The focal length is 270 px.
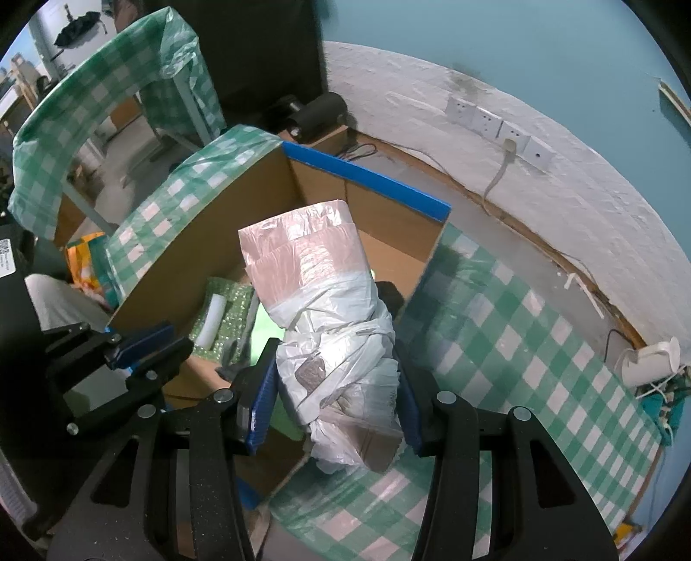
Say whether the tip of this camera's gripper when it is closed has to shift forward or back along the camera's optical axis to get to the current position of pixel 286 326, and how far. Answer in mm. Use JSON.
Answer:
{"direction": "back", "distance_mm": 26}

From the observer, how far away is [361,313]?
9.7cm

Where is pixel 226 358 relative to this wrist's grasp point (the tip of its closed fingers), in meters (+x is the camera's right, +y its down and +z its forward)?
(-0.097, 0.034, 0.088)

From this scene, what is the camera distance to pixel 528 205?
0.65m

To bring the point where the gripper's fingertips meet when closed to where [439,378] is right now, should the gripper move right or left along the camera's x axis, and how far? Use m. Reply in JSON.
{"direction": "right", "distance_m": 0.107}

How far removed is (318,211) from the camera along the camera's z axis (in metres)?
0.11

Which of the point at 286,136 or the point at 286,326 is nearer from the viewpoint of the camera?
the point at 286,326

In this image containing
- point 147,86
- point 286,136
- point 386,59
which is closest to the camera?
point 147,86

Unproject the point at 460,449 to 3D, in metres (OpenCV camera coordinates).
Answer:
(0.031, 0.042, 0.050)

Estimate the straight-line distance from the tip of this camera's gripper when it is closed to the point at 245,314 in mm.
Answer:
197

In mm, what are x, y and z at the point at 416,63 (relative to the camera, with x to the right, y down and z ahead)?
(239, -632, 561)

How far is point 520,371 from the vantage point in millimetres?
249

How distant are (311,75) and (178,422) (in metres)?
1.06

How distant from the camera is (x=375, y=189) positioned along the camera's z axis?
0.27 meters

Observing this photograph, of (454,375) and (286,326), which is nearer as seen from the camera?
(286,326)

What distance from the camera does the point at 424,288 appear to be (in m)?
0.31

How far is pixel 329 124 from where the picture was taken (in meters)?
0.85

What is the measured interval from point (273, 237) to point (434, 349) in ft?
0.73

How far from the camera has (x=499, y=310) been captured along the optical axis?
10.71 inches

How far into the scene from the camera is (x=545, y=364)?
0.24 meters

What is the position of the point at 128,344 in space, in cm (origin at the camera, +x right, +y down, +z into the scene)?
(-13.2, 4.1, 12.9)

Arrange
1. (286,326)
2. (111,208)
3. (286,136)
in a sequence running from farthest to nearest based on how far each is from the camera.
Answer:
1. (111,208)
2. (286,136)
3. (286,326)

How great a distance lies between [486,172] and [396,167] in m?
0.34

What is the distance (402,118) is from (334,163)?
689 millimetres

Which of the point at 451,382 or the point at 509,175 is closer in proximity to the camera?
the point at 451,382

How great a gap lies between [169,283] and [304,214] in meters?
0.23

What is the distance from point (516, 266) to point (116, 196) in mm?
1903
